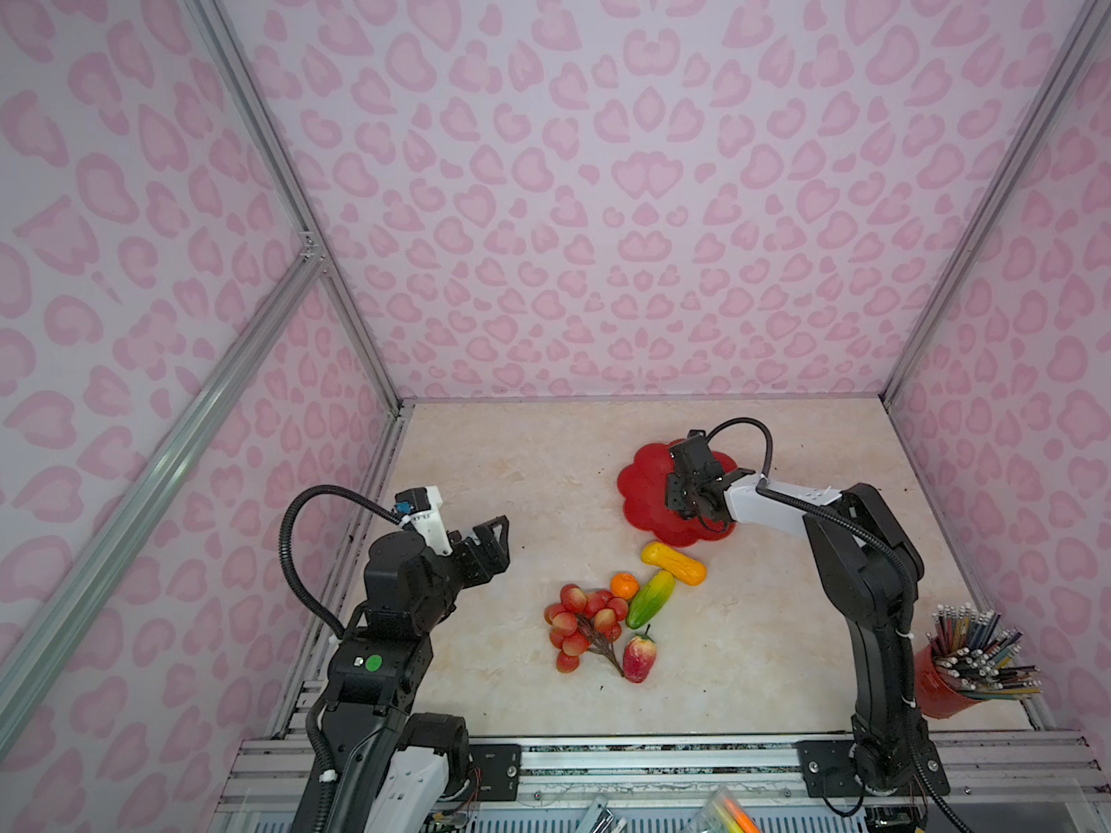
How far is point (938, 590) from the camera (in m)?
0.93
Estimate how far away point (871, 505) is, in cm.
58.2
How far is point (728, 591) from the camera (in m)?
0.93
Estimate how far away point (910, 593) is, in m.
0.57
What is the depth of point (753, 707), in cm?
81.0
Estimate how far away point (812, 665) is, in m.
0.85
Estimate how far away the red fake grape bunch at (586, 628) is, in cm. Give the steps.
Endpoints: (551, 628), (621, 628)
True span ≈ 11.5 cm
Span in the image = 621 - 551 = 70 px
Focal length ≈ 520 px
Depth = focal length * true span / span in the image = 520 * 11.5 / 70 = 85.4 cm
